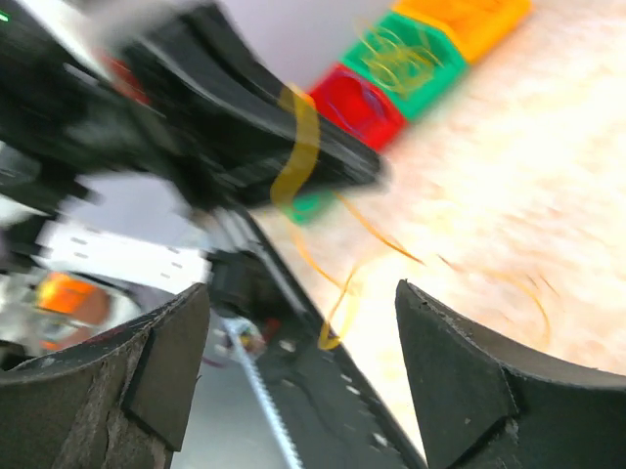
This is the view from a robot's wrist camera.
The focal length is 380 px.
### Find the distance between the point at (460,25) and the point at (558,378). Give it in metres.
0.741

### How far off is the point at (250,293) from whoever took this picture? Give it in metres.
0.535

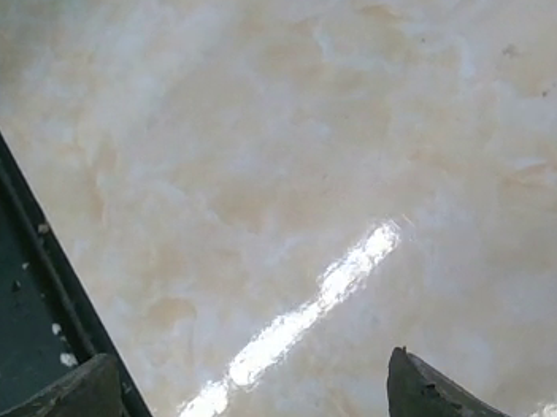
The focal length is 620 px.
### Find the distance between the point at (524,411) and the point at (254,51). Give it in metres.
0.195

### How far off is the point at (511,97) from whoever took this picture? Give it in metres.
0.230

